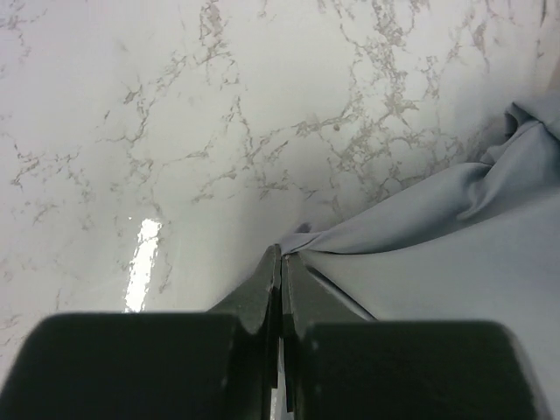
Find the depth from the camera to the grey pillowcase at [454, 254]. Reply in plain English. The camera's distance to the grey pillowcase at [454, 254] comes out to 27.1 centimetres.
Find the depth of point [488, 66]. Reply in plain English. The camera's distance to point [488, 66] comes out to 33.8 centimetres.
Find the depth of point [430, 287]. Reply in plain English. The camera's distance to point [430, 287] comes out to 27.0 centimetres.
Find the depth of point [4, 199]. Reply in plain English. The camera's distance to point [4, 199] comes out to 23.5 centimetres.
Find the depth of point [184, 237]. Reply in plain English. The camera's distance to point [184, 237] comes out to 26.0 centimetres.
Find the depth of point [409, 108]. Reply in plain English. The camera's distance to point [409, 108] comes out to 31.3 centimetres.
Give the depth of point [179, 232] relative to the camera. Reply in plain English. Point [179, 232] appears at a camera distance of 25.9 centimetres.
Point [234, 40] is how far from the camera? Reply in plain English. The depth of point [234, 40] is 28.1 centimetres.
